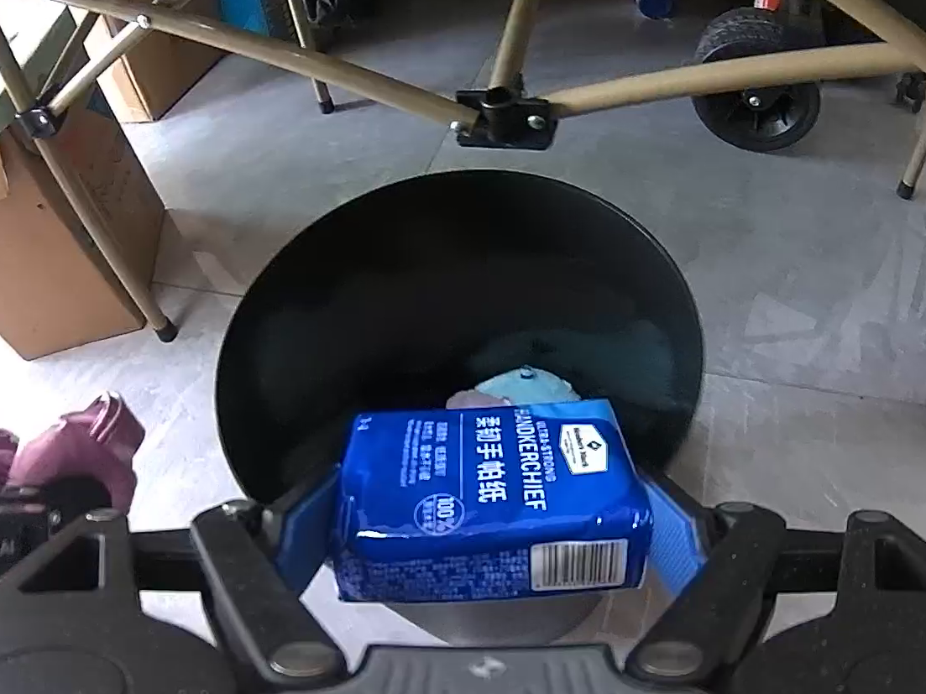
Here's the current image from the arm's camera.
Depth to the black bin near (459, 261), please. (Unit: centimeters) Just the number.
38.2
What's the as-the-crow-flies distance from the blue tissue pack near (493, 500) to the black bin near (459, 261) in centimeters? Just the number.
27.3
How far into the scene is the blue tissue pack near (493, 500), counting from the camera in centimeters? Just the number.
12.0
